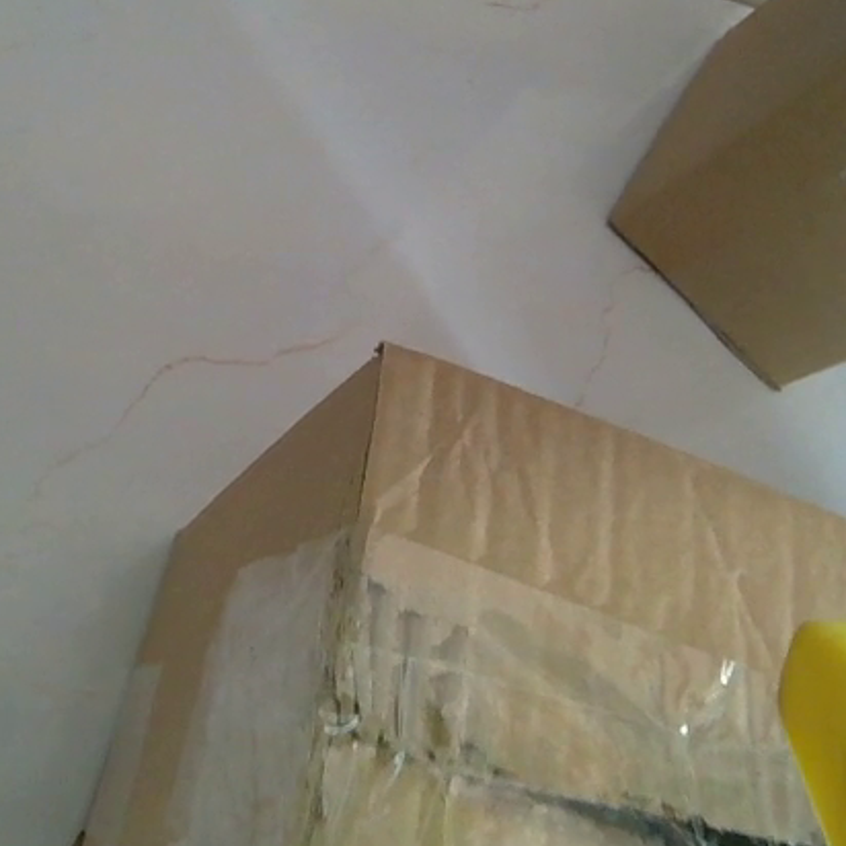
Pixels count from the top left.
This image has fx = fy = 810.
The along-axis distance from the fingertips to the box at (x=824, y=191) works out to 277 millimetres.
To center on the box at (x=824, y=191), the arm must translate right.
